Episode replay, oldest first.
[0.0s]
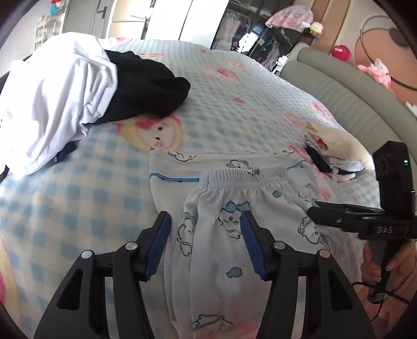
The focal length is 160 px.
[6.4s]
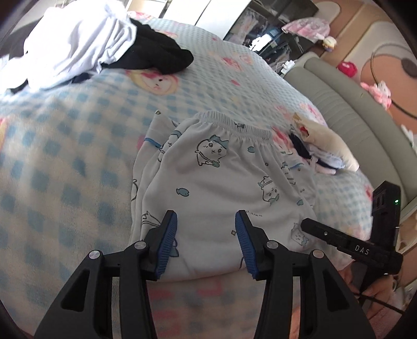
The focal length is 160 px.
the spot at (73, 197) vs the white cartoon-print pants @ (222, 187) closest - The spot at (73, 197).
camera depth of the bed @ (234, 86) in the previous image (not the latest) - 56 cm.
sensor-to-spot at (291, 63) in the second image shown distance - 111 cm.
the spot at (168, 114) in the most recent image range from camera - 19 cm.
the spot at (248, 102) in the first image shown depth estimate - 46 cm.
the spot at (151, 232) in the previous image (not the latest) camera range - 9 cm.
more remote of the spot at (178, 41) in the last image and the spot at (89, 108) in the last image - The spot at (178, 41) in the last image.
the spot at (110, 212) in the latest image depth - 10 cm.
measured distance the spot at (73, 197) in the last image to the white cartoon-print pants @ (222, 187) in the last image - 13 cm.
